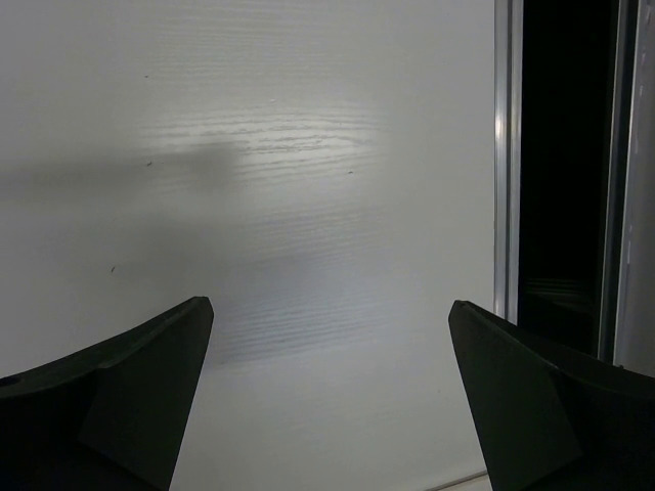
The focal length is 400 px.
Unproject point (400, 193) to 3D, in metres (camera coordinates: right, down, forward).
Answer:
(0.046, -0.040, 0.285)

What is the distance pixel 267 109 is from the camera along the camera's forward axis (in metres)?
0.25

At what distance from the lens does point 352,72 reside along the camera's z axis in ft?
0.84

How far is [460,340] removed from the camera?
137mm

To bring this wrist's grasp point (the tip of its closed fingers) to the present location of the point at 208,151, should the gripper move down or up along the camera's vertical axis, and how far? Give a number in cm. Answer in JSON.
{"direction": "up", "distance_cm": 8.1}

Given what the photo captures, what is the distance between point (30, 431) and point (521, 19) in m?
0.35

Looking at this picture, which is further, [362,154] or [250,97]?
[362,154]

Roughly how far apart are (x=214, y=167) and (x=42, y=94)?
0.10 m

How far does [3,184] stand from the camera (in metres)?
0.22

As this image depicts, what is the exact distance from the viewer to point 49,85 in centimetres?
21.3

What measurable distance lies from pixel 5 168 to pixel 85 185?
3.8 cm

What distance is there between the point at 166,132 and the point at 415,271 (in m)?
0.19

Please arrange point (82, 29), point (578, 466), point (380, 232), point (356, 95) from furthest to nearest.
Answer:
point (380, 232) > point (356, 95) > point (82, 29) > point (578, 466)

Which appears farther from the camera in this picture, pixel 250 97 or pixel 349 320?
pixel 349 320

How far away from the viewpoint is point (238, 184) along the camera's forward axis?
252mm

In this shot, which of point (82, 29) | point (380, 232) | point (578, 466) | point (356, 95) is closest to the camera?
point (578, 466)

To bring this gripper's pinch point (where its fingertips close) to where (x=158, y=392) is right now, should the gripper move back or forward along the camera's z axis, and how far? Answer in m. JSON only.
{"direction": "back", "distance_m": 0.044}

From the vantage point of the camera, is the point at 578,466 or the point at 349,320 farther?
the point at 349,320

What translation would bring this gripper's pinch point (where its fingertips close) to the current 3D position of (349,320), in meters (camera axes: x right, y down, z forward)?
(0.013, 0.030, 0.145)

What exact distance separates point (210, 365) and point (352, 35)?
0.23 metres

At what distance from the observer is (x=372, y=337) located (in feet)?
0.99

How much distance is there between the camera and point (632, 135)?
0.39 metres

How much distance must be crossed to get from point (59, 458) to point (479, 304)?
0.30 metres

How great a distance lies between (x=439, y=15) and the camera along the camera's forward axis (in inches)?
10.47

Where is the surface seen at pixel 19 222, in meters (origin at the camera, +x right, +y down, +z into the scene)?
(-0.176, -0.016, 0.222)

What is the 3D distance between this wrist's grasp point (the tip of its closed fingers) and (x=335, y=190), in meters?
0.14

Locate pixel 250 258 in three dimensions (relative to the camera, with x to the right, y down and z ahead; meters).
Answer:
(-0.055, 0.005, 0.264)
